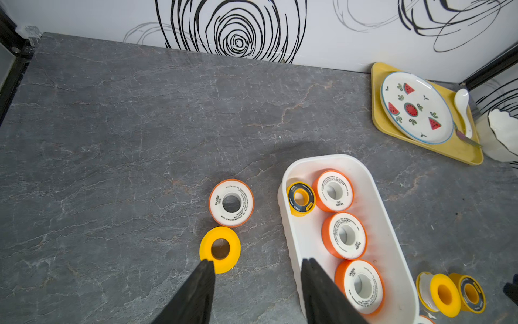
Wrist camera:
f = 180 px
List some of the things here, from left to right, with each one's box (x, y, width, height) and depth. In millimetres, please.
1. yellow tape roll: [199, 226, 42, 48], 252 mm
2. orange white tape roll: [209, 179, 45, 49], 297 mm
3. white plastic tray: [278, 154, 141, 170], 312 mm
4. yellow tape roll: [287, 182, 28, 35], 308 mm
5. orange white tape roll: [312, 170, 42, 42], 344 mm
6. orange white tape roll: [321, 212, 46, 47], 314 mm
7. orange white tape roll: [335, 260, 49, 55], 288 mm
8. yellow tray: [371, 62, 112, 103], 457 mm
9. white plate: [380, 72, 74, 72], 474 mm
10. yellow tape roll: [416, 272, 45, 45], 301 mm
11. white spoon: [454, 89, 19, 49], 508 mm

